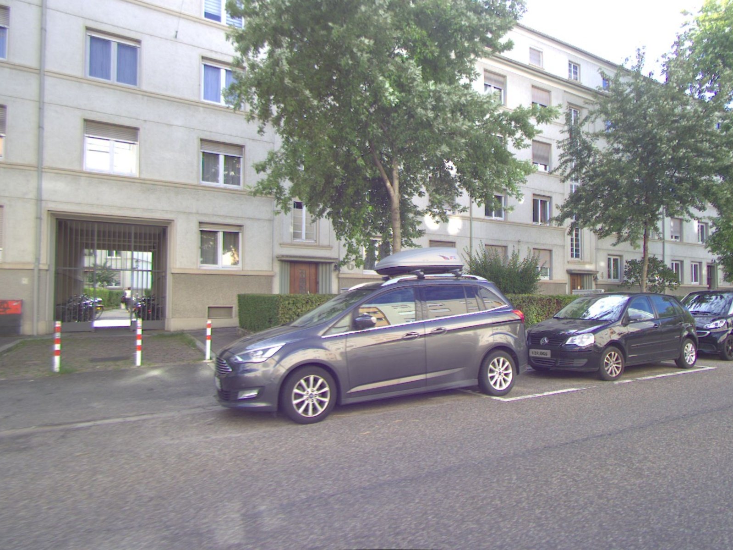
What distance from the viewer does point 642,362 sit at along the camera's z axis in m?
8.80

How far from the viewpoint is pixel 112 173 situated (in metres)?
15.8

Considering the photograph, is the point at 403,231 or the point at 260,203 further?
the point at 260,203

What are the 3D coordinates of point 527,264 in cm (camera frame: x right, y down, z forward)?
(659, -41, 1807)

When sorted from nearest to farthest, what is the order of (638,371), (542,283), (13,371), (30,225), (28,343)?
(638,371) < (13,371) < (28,343) < (30,225) < (542,283)

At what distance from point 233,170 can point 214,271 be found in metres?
4.05

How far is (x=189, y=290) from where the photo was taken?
55.1ft

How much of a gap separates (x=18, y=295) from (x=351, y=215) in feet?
34.6

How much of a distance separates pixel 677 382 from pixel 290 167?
7.95 m

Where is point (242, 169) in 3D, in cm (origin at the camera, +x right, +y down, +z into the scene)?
(-478, -391, 1780)

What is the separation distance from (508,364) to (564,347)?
1482 millimetres

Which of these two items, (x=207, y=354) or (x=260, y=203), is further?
(x=260, y=203)

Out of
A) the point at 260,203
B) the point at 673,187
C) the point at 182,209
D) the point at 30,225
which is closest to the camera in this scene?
the point at 673,187

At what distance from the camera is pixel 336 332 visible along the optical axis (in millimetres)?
5356

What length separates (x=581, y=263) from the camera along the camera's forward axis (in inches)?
1071

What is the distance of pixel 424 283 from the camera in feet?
20.4

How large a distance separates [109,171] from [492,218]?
1731 centimetres

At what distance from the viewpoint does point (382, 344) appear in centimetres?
557

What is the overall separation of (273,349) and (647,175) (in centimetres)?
1522

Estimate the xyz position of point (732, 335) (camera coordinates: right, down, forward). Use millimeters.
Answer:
(8131, 1295, 9551)

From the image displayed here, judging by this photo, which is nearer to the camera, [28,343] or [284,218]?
[28,343]

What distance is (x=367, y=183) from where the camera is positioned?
12679mm

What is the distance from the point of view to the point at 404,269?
643cm
